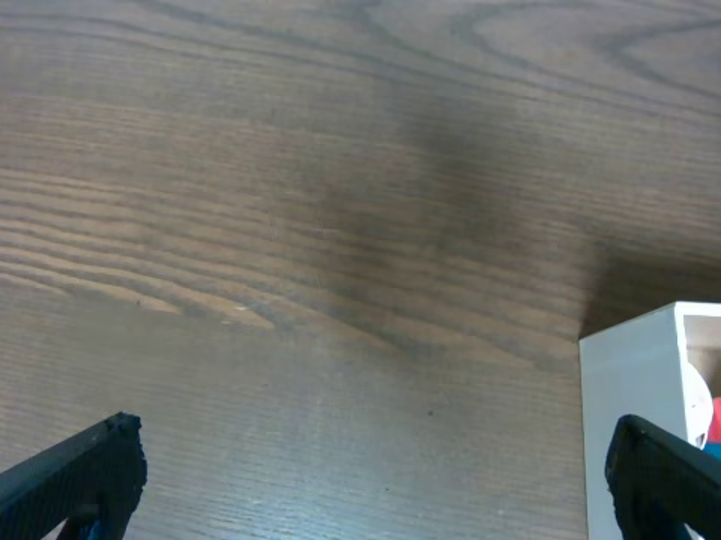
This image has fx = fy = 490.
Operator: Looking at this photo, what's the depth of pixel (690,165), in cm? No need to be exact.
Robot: Approx. 33 centimetres
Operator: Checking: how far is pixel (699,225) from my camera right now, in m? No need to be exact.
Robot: Approx. 0.32 metres
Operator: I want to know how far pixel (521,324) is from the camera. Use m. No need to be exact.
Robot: Approx. 0.30 metres
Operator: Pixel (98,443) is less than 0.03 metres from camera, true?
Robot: No
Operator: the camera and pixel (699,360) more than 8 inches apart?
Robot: Yes
